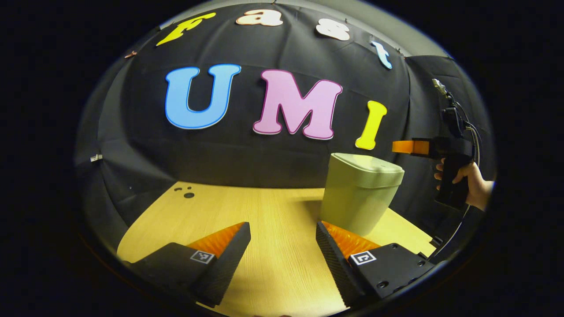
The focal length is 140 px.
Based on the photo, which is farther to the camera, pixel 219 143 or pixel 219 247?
pixel 219 143

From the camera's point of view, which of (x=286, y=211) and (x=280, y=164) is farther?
(x=280, y=164)

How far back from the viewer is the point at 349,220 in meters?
0.33

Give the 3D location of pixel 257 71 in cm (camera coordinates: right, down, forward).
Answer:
(-9.7, -40.8, 44.6)

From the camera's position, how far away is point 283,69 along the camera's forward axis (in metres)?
0.46

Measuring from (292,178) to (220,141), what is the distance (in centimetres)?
37.9

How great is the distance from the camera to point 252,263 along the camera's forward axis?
0.28 metres

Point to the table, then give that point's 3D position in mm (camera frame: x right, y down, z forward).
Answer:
(264, 215), at (-68, 234, 507)

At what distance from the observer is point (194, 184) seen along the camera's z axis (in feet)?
2.13

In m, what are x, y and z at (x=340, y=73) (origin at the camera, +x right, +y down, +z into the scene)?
(0.258, -0.448, 0.469)

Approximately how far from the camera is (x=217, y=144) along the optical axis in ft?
1.80

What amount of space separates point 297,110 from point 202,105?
0.39m

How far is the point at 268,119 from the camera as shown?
1.748 feet

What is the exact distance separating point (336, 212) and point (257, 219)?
285 mm

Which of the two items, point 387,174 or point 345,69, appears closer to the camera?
point 387,174

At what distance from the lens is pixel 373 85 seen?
496mm

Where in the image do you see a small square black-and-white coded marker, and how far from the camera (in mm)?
(202, 257), 65 mm

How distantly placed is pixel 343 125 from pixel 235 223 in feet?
2.07

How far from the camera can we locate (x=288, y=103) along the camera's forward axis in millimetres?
511

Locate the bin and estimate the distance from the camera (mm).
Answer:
(359,198), 298 mm
